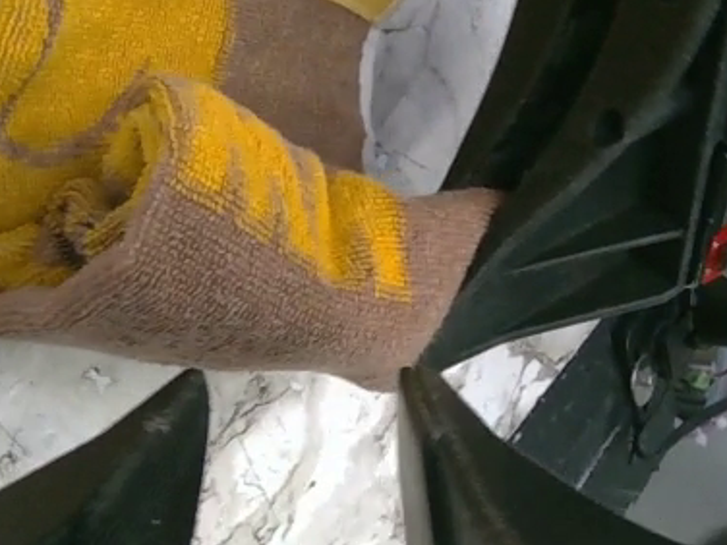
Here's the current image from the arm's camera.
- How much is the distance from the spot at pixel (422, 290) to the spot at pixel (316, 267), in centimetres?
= 3.3
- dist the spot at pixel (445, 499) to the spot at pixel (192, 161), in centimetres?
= 8.0
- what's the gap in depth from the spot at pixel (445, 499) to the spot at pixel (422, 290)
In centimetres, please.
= 10.6
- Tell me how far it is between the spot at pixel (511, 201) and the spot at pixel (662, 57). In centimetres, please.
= 4.7
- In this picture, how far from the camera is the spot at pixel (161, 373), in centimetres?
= 22.9
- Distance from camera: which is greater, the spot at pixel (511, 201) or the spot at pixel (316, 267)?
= spot at pixel (511, 201)
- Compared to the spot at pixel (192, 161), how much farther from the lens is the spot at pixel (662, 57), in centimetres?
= 3.3
